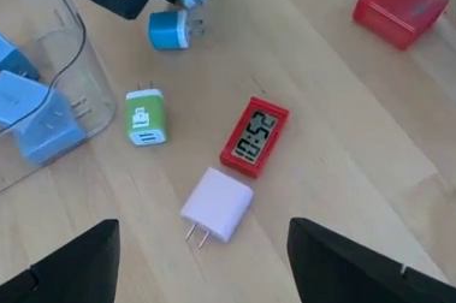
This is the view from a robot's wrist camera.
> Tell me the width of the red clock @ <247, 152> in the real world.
0.034 m
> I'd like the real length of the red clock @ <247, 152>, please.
0.063 m
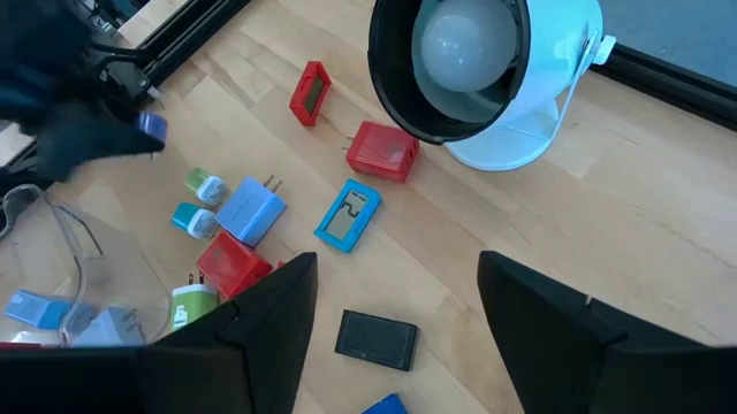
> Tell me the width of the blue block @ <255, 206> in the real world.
0.050 m
